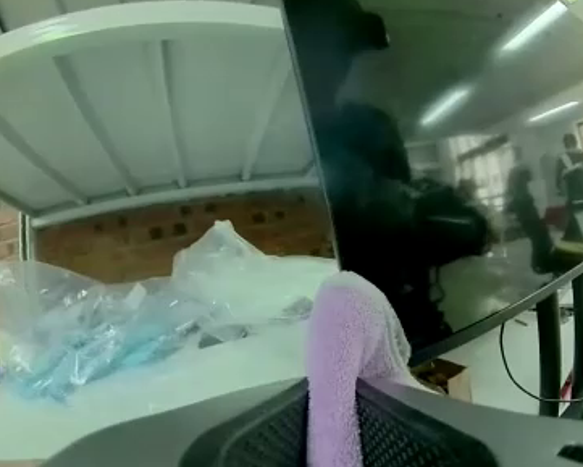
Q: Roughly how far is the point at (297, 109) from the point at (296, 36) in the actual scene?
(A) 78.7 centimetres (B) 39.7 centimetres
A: (B) 39.7 centimetres
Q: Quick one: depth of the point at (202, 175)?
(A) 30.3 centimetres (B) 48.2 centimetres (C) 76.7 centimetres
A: (C) 76.7 centimetres
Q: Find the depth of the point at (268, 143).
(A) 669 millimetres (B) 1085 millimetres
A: (A) 669 millimetres
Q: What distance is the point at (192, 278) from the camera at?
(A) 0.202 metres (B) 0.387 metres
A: (B) 0.387 metres
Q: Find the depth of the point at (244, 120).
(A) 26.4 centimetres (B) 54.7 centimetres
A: (B) 54.7 centimetres
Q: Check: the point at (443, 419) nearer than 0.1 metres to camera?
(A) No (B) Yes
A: (B) Yes
